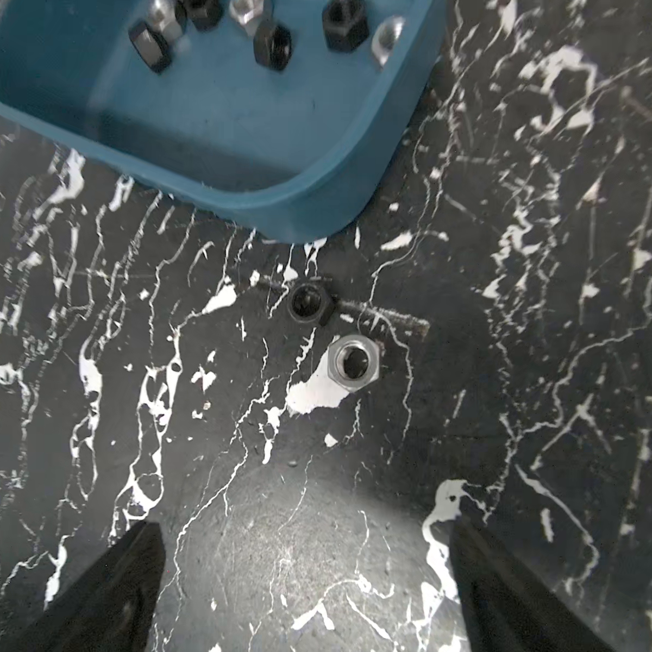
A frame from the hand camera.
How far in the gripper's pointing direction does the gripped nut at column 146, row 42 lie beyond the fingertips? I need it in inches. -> 9 in
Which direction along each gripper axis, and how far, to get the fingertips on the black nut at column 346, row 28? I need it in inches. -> right: 1 in / up: 5 in / forward: 7 in
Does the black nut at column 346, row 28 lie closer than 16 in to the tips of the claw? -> yep
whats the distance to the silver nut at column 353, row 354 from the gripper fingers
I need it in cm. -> 9 cm
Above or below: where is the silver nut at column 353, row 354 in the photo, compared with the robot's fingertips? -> above
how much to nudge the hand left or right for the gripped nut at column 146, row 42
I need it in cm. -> left: 11 cm
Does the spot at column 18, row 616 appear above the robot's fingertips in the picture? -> nope
